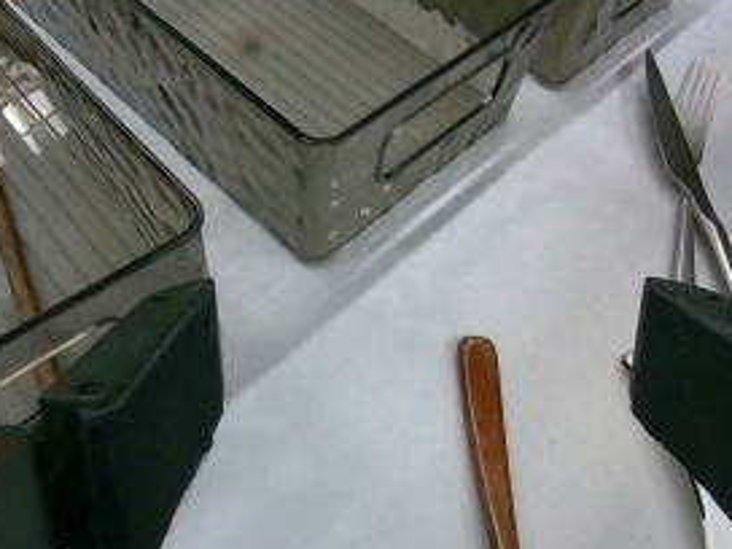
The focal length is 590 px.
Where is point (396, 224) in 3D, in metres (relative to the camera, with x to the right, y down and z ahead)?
(0.015, -0.023, 0.271)

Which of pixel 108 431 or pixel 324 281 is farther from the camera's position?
pixel 324 281

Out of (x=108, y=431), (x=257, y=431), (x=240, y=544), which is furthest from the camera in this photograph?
(x=257, y=431)

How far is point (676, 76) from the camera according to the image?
0.35 meters

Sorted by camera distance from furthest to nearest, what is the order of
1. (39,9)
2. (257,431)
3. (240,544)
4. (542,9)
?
(39,9)
(542,9)
(257,431)
(240,544)

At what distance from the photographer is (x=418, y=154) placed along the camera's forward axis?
25.1cm

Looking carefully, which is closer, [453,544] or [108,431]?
[108,431]

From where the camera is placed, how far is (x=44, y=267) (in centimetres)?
24.0

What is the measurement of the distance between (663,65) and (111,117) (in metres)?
0.32

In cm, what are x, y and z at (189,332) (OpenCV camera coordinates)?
(-2.6, 0.9, 8.7)

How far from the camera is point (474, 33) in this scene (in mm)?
301

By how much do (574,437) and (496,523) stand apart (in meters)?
0.05

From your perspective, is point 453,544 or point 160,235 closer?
point 453,544

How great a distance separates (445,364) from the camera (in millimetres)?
237

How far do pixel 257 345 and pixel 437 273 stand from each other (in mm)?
84

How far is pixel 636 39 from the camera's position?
36.8cm

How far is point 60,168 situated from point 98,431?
0.24 m

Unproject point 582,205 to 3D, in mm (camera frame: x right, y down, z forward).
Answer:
(109, -34, 289)

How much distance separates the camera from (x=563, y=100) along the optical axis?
0.33 metres

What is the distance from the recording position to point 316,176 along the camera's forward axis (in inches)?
8.03

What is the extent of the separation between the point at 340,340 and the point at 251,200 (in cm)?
7.2

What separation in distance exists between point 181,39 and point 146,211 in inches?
2.50

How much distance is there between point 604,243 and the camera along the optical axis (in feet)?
0.91
